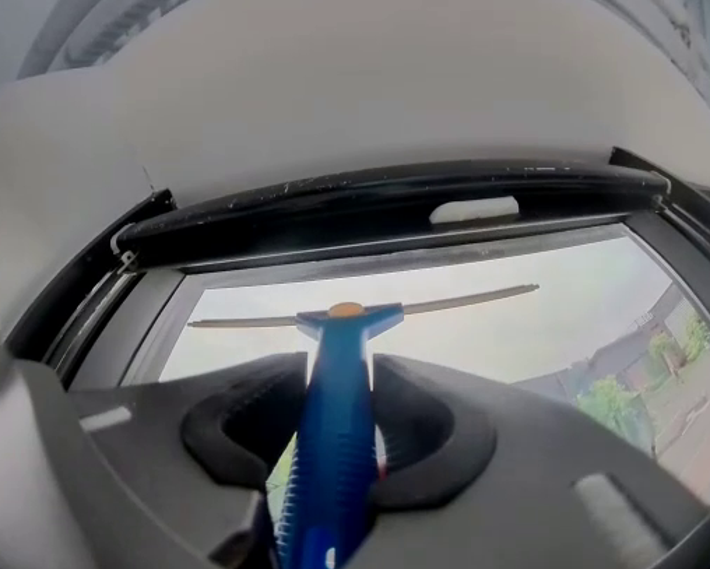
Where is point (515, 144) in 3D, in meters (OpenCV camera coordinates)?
(0.248, -0.200, 0.233)

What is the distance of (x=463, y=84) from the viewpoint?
179mm

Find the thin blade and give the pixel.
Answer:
(463,301)

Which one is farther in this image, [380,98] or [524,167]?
[380,98]

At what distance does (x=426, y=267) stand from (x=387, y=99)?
8.45 inches

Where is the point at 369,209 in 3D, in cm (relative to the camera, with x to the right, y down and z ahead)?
(1.2, -5.8, 15.5)

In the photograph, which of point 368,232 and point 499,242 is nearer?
point 368,232

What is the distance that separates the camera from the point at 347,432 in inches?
2.98

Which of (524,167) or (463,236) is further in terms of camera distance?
(463,236)

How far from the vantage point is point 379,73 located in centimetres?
17.4

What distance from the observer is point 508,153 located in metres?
0.24

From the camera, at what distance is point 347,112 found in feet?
0.69

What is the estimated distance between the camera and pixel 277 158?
9.77 inches

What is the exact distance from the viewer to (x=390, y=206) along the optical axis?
152 millimetres

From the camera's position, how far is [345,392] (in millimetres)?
91

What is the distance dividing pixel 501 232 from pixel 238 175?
37.3 cm

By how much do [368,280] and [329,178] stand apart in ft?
0.40

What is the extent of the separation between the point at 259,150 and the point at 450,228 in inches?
10.45
